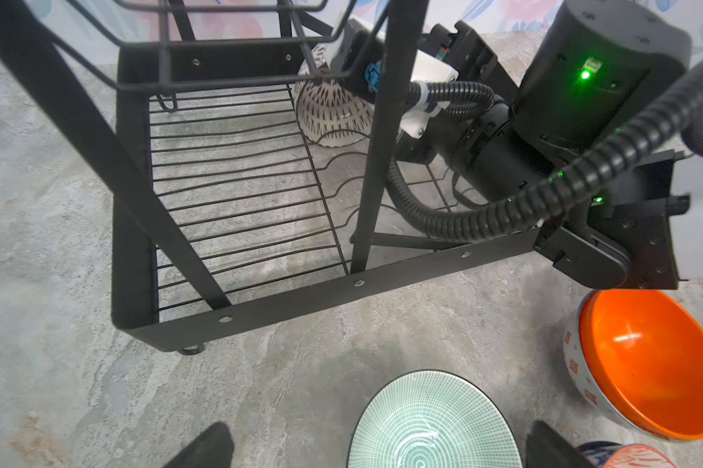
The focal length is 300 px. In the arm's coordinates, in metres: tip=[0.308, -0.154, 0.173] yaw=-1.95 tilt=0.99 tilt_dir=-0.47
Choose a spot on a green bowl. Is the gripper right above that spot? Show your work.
Green bowl: pixel (431, 455)
Where the gripper would land: (353, 445)
Gap right in the picture ~ 0.061 m
Gap up in the picture ~ -0.006 m
Picture right, in the arm's axes = (cos(yaw), sin(yaw)) = (cos(-1.95), sin(-1.95)) = (-0.370, -0.929)
Picture up, in the arm's axes = (-sin(yaw), cos(yaw)) = (0.929, -0.370)
Move = gap right * picture right + gap up * picture up = 0.061 * (-0.370, -0.929) + (-0.006) * (0.929, -0.370) = (-0.028, -0.054) m
New position = tip + move = (0.308, -0.154) + (-0.028, -0.054) = (0.280, -0.208) m
Distance to move = sqrt((-0.028)**2 + (-0.054)**2) = 0.061 m
Lined up (within 0.02 m)? 0.061 >= 0.02, so no
